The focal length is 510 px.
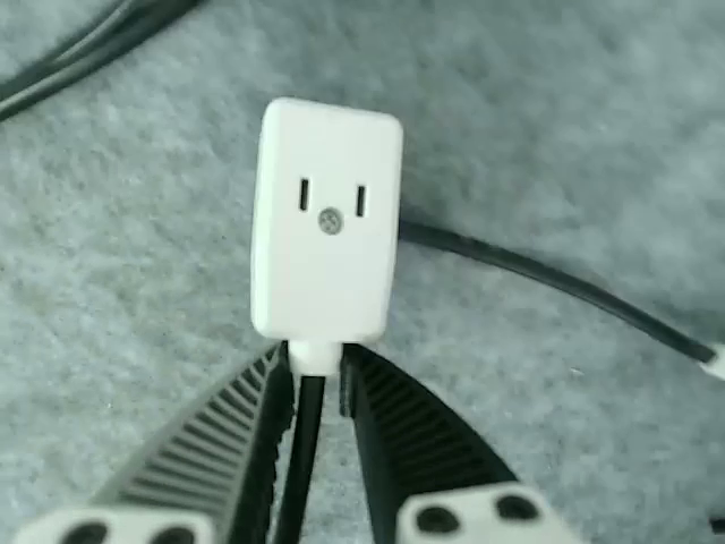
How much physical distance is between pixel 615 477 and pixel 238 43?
0.619 feet

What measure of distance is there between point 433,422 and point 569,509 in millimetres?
130

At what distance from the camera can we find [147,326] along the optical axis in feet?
0.52

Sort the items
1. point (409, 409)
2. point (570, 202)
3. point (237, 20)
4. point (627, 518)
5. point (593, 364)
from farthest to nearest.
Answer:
point (627, 518)
point (593, 364)
point (570, 202)
point (237, 20)
point (409, 409)

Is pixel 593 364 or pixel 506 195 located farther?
pixel 593 364

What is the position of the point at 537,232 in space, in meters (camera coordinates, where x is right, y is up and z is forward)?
(0.050, 0.011, 0.147)

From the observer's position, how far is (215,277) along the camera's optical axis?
5.94 inches

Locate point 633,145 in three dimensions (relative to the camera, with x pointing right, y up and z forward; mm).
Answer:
(72, 34, 137)

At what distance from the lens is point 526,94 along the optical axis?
0.13 m

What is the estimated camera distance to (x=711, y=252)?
0.15 meters

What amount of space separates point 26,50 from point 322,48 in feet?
0.24

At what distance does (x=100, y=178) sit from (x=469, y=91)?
10.0cm

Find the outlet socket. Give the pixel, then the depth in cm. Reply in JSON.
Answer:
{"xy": [327, 220], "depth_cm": 10.3}

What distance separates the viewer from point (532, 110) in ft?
0.43

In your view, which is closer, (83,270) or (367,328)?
(367,328)

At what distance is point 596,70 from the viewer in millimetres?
129

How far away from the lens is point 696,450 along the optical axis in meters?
0.18

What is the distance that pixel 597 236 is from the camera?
0.15m
